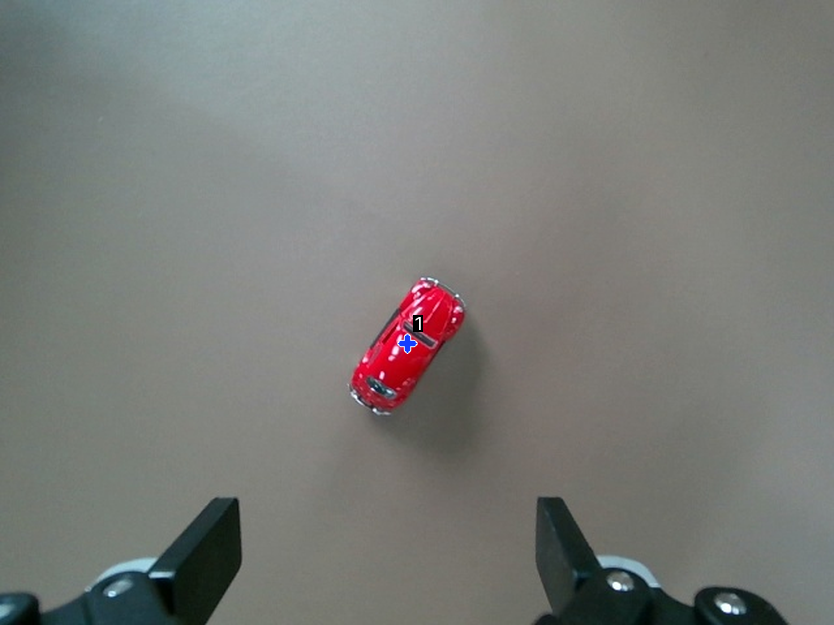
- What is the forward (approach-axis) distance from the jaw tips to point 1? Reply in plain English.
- Depth-wise, along the approach, point 1 lies in front of the fingers by 8.1 inches.
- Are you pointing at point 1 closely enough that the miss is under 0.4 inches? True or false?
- False.
